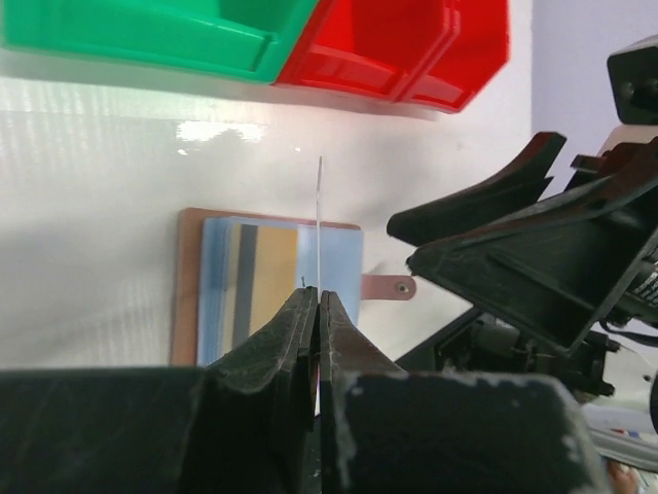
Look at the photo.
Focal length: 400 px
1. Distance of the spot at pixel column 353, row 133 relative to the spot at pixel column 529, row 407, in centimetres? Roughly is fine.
approximately 31 cm
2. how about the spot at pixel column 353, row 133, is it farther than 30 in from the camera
no
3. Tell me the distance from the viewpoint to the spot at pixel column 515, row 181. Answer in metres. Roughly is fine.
approximately 0.25 m
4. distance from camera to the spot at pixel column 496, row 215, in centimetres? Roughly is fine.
approximately 25 cm
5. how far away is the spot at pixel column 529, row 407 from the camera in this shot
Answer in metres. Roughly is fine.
approximately 0.03 m
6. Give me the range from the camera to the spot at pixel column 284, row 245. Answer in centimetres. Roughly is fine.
approximately 27 cm
